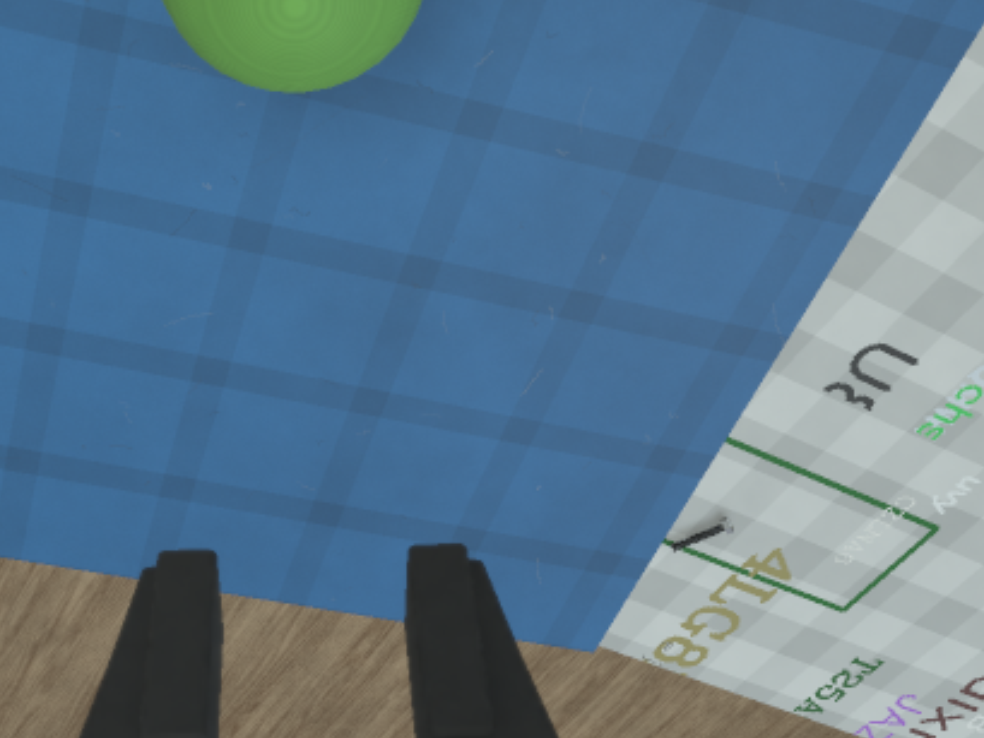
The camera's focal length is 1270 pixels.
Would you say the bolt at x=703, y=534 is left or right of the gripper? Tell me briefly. Relative to the end effector, the bolt at x=703, y=534 falls on the right.
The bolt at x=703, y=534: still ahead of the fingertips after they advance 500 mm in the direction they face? No.
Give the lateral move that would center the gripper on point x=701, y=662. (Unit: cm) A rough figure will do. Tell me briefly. The arm's lateral step to align the jaws with point x=701, y=662 is 14 cm right.
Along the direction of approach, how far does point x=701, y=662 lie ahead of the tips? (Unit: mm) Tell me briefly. Looking down the gripper's axis, the fingertips are behind point x=701, y=662 by 201 mm.
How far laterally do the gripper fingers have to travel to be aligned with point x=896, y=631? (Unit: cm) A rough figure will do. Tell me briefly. The off-center distance of point x=896, y=631 from the gripper centerline is 20 cm right.
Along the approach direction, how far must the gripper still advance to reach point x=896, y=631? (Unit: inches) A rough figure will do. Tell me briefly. The axial distance from the jaws to point x=896, y=631 is 8 in.
